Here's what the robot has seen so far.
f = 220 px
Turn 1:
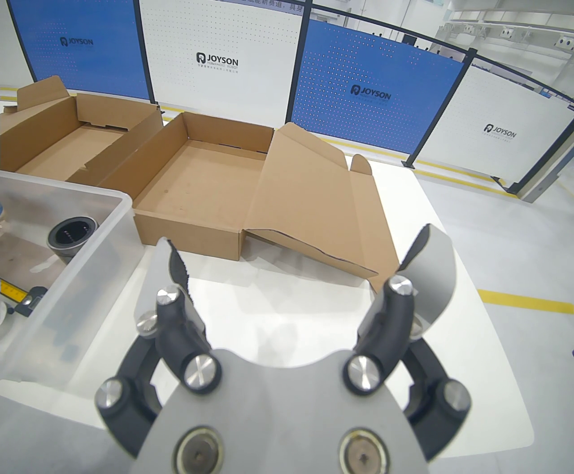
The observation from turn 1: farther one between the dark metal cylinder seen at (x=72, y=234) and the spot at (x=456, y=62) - the spot at (x=456, y=62)
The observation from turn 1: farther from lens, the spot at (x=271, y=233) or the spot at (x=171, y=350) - the spot at (x=271, y=233)
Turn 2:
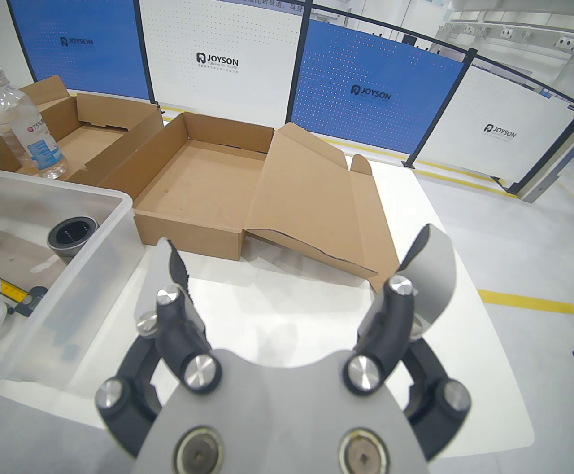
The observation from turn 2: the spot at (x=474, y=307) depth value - 329 mm
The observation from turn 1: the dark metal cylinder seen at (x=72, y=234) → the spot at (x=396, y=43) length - 2462 mm
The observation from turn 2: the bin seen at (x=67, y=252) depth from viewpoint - 211 mm
